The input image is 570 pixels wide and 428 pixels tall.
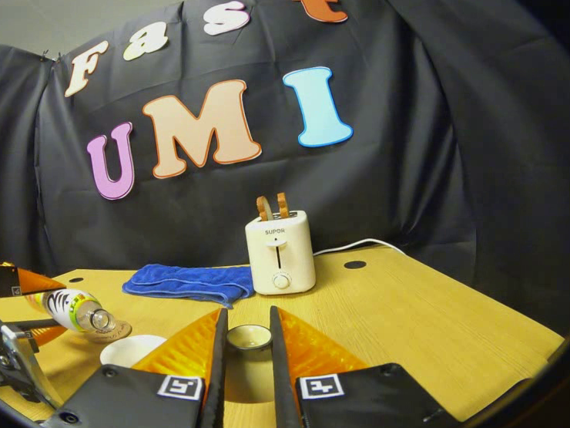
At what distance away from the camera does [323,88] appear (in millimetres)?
719

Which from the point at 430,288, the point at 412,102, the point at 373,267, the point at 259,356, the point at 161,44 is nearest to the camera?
the point at 259,356

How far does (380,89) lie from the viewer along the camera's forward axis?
658mm

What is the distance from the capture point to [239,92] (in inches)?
29.42

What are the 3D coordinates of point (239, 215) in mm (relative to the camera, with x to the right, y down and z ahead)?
(-146, 6, 790)

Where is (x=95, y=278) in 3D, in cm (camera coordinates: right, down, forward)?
(-63.2, 26.3, 62.5)

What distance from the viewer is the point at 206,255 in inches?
31.96

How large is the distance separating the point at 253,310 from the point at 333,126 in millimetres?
630

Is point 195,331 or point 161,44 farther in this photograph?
point 161,44

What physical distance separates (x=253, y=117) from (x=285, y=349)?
2.609 ft

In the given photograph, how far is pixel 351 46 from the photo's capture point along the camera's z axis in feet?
2.25

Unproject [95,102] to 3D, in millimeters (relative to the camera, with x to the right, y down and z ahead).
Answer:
(-843, -582, 761)

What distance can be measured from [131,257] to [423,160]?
1.10 meters

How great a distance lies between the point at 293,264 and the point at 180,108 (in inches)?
28.32

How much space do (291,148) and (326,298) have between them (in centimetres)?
52.3

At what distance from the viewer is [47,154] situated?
0.75 meters

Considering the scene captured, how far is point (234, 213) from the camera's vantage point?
78.9 centimetres

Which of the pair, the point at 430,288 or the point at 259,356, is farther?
the point at 430,288

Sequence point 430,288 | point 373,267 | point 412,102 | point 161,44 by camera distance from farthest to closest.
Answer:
point 161,44, point 412,102, point 373,267, point 430,288

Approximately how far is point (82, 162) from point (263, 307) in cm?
101.7

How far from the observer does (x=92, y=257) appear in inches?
31.36

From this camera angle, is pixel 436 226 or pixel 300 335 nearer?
pixel 300 335

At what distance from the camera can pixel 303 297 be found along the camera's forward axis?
46.3 cm
